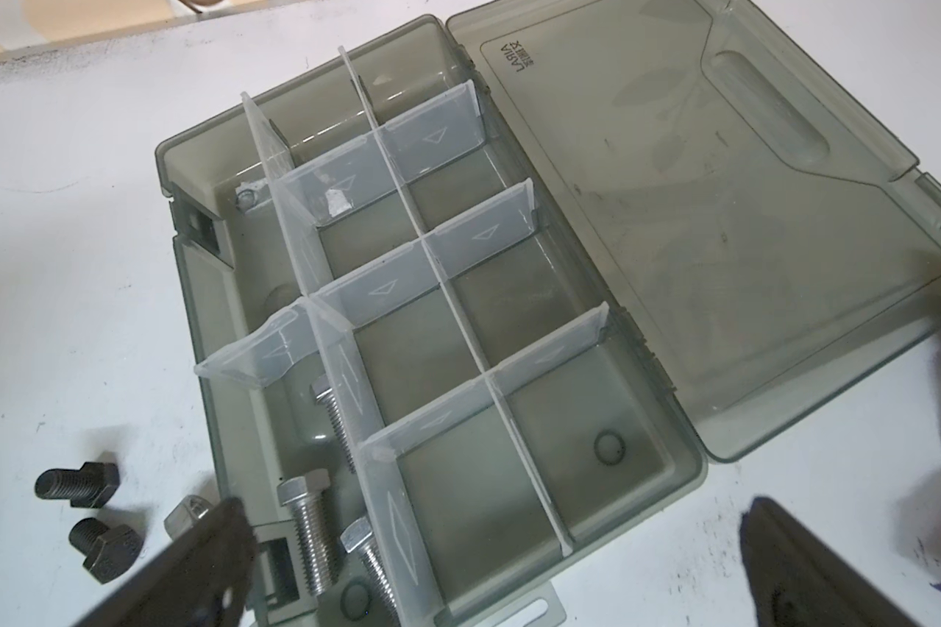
If the case lid were dragged vertically to the bottom of the photo, would the bottom-right quarter contain it?
A. no
B. yes
B. yes
Splitting the photo down the middle, which half would be safe to throw away if the case lid is needed, right or left?
A. left
B. right
A. left
Pushing the grey organizer case at (x=191, y=274) rightward: does that bring it nearer the image centre?
A. yes
B. no
A. yes
Suppose the image were accidentally flipped left-to-right. On which side of centre would the grey organizer case at (x=191, y=274) then be, right or left?
A. left
B. right
B. right
